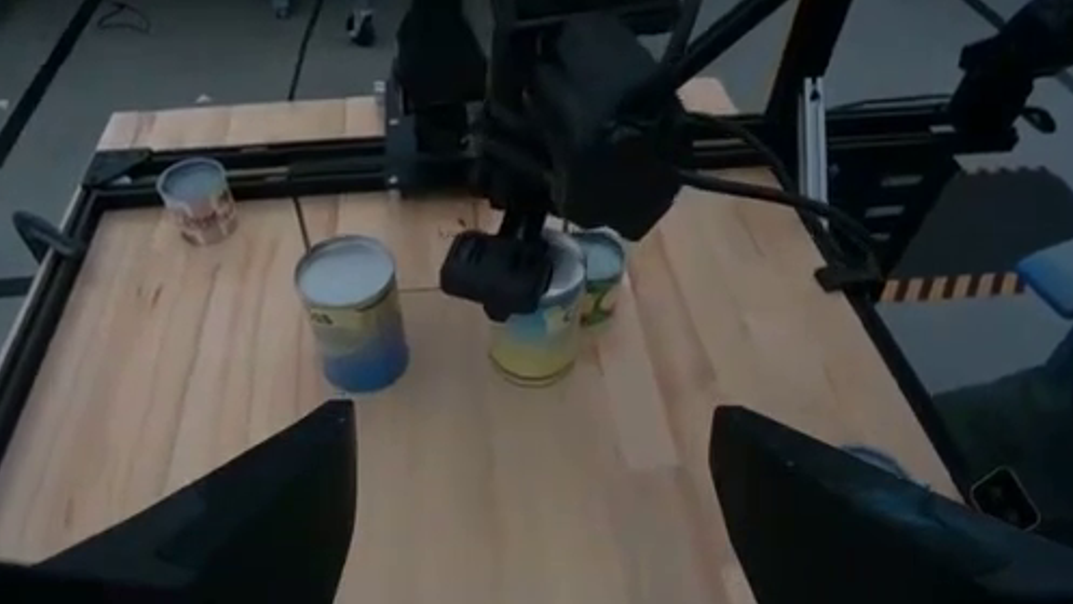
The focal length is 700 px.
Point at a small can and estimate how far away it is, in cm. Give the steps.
Pixel: (193, 184)
Edges: (182, 163), (220, 240)
Size in pixels = sqrt((220 - 182)^2 + (240 - 163)^2) = 86 px
Physical size ≈ 8.4 cm
Distance = focal length * physical size / size in pixels = 700 * 8.4 / 86 = 68.4 cm
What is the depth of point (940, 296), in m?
1.914
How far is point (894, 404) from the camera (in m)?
0.572
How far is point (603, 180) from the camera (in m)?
0.306
